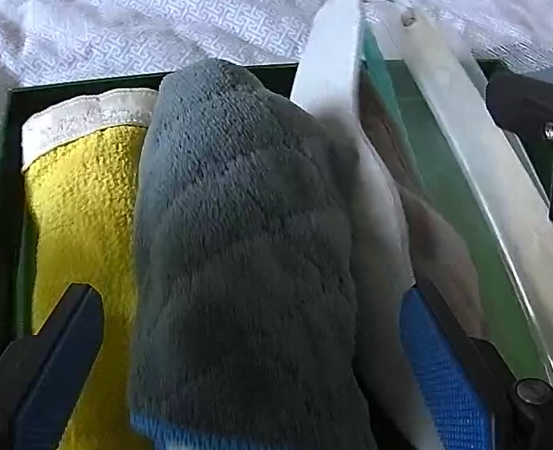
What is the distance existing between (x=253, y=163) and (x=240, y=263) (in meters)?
0.04

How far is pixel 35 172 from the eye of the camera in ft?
0.68

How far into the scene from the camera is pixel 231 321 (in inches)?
5.59

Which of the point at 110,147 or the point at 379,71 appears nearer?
the point at 110,147

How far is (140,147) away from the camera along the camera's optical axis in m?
0.20

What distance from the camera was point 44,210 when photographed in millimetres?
199

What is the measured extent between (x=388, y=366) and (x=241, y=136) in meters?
0.09

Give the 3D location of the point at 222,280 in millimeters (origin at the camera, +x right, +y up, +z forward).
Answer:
(-16, -17, 150)

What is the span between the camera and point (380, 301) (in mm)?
167

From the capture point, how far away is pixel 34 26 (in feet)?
0.96

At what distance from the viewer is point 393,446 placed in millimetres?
174

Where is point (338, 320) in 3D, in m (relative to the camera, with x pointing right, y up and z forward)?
(0.019, -0.030, 0.154)

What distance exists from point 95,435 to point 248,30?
260 mm

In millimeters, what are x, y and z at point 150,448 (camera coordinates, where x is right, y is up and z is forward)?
(-39, -73, 147)

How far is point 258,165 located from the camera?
170 mm

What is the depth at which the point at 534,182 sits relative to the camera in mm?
225

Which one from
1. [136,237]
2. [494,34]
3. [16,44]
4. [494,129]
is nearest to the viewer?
[136,237]

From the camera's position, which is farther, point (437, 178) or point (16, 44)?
point (16, 44)

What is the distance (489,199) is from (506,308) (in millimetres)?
52

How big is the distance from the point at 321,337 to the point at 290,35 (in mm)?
229

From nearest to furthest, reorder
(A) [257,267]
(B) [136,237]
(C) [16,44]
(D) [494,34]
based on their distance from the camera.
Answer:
1. (A) [257,267]
2. (B) [136,237]
3. (C) [16,44]
4. (D) [494,34]

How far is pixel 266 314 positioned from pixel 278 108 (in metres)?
0.08
